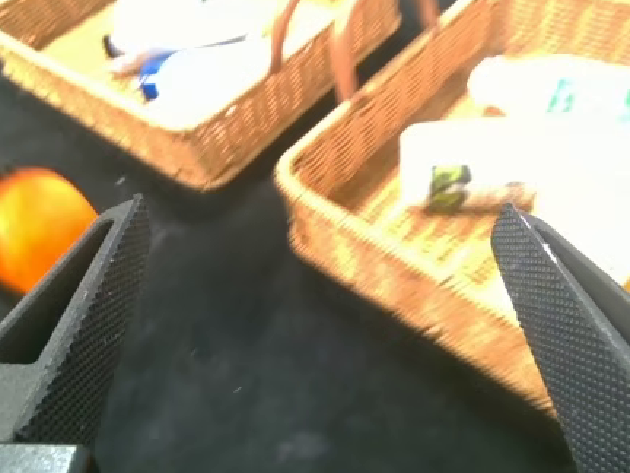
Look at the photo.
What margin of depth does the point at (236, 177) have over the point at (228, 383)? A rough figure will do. ~12 centimeters
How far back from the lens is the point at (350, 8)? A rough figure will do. ~32 centimeters
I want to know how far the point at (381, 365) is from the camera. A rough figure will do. ~29 centimeters
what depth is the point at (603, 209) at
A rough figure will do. ~23 centimeters
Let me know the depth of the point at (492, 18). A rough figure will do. ~44 centimeters
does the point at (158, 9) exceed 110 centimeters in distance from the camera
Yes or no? no
